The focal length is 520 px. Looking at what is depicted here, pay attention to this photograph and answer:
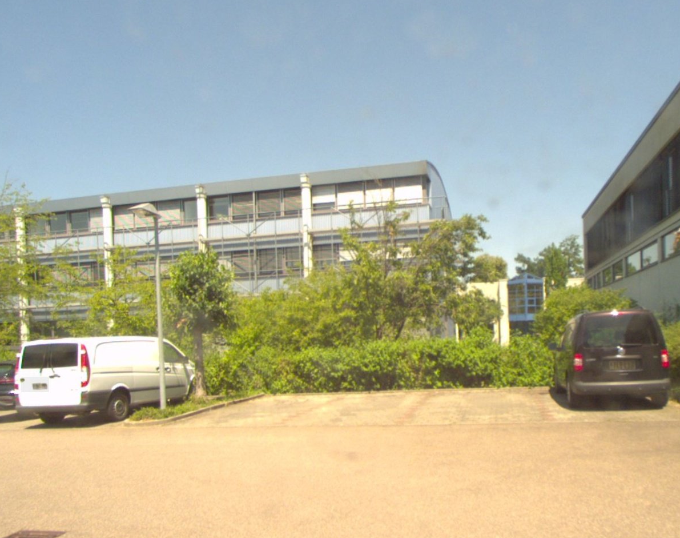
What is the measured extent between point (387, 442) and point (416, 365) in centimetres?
645

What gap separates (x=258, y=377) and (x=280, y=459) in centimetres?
864

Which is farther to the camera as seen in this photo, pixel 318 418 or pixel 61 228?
pixel 61 228

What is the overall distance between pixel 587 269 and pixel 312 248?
20.4 meters

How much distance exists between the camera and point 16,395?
435 inches

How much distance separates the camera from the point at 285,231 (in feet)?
92.8

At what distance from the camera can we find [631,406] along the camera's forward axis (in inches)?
360

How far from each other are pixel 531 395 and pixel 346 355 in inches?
204

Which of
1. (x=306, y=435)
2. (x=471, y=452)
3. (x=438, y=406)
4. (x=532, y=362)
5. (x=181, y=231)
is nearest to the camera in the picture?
(x=471, y=452)

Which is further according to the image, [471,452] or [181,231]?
[181,231]

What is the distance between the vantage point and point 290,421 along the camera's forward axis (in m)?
10.7

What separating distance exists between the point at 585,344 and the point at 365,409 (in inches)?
200

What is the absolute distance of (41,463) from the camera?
825cm

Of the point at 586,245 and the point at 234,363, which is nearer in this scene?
the point at 234,363

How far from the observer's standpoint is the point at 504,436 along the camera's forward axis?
313 inches

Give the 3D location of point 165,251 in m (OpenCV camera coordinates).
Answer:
(-9.57, -0.77, 30.27)

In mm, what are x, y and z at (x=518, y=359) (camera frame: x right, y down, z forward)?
(4822, 2430, 13467)

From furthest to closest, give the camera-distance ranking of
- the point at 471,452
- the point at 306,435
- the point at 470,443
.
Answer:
1. the point at 306,435
2. the point at 470,443
3. the point at 471,452

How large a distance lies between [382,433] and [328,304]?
24.7 ft

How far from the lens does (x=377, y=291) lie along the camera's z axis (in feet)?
48.0

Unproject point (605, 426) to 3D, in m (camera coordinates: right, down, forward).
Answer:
(4.49, 2.63, 8.16)

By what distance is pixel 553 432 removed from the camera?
7988 mm

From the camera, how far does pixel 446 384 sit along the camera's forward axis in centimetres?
1397
